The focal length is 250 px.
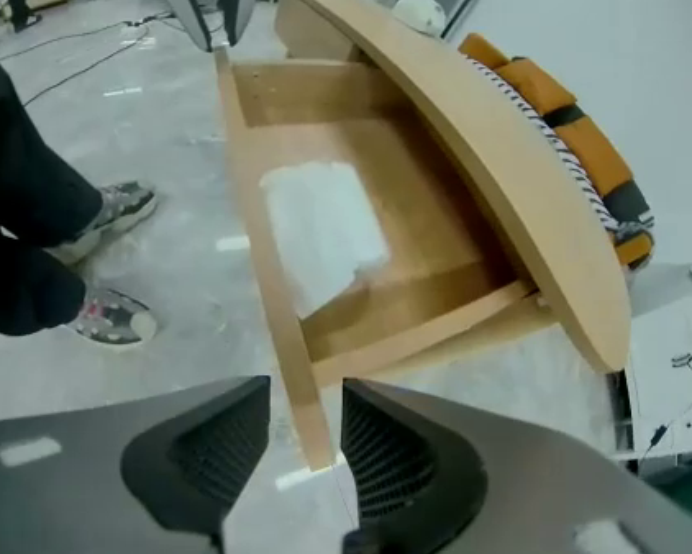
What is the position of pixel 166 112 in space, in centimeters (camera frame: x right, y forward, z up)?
(-54.1, 54.7, 51.2)

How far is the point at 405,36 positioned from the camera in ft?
1.124

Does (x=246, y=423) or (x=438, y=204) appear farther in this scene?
(x=438, y=204)

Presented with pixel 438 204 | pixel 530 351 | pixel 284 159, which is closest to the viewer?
pixel 284 159

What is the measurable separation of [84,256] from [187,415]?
570mm

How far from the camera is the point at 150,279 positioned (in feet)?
1.315

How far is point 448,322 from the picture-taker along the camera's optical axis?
0.165m

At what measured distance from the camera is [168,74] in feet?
1.984

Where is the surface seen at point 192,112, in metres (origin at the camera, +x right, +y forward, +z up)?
(-0.466, 0.587, 0.518)

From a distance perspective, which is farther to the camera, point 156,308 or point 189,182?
point 189,182

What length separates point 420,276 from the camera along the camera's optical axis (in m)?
0.245

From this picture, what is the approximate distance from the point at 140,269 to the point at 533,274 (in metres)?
0.598

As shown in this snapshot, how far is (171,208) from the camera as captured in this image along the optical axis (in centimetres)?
46.7

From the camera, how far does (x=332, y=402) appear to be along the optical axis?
468 mm

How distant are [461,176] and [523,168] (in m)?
0.097

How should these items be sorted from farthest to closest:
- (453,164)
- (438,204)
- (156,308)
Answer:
(156,308) > (453,164) > (438,204)

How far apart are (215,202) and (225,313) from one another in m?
0.273

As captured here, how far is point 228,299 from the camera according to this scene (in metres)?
0.461

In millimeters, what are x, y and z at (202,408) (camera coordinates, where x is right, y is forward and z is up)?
(-45, 68, -44)

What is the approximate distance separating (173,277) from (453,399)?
0.736 metres

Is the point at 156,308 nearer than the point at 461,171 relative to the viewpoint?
No

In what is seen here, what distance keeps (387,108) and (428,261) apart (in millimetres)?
250

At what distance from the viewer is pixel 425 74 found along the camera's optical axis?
24.0 cm
